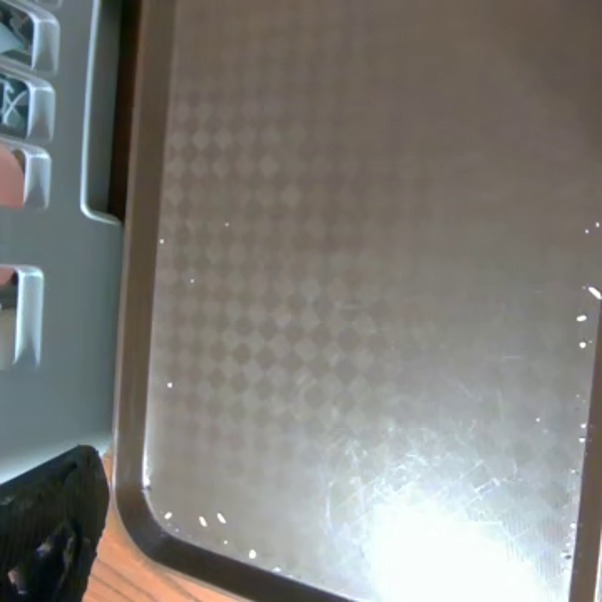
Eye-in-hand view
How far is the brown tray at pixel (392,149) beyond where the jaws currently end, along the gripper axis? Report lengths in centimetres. 23 cm
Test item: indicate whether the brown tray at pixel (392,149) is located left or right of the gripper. Right
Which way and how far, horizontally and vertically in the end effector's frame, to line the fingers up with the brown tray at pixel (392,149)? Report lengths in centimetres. Right 1 cm, then up 2 cm
